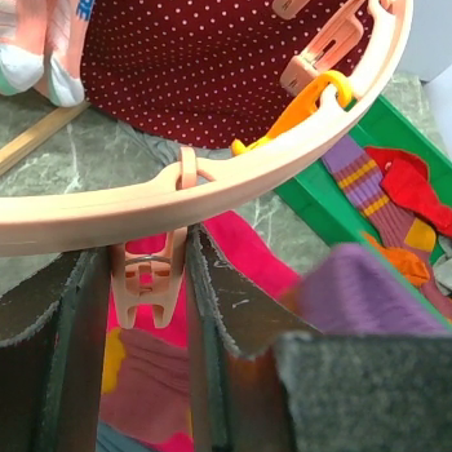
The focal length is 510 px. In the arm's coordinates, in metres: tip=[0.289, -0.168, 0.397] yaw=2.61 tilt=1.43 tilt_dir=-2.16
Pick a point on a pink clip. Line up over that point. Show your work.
Pink clip: pixel (149, 278)
Going straight down, the gripper lands at: (151, 232)
Gap right in the image: about 0.001 m
Gap up in the image: about -0.012 m
Image right, in the arm's axes = (cos(yaw), sin(yaw)) = (cos(2.61), sin(2.61)) = (-0.862, 0.507)
Image up, in the arm's axes = (-sin(yaw), cos(yaw)) = (-0.507, -0.862)
Move = gap right * image right + gap up * image up = 0.001 * (-0.862, 0.507) + (-0.012) * (-0.507, -0.862) = (0.005, 0.011) m
New position = tip + move = (0.289, -0.168) + (0.005, 0.011) = (0.294, -0.157) m
Length of the move = sqrt(0.005^2 + 0.011^2) = 0.012 m
Lined up already (within 0.02 m)? 0.012 < 0.02, so yes
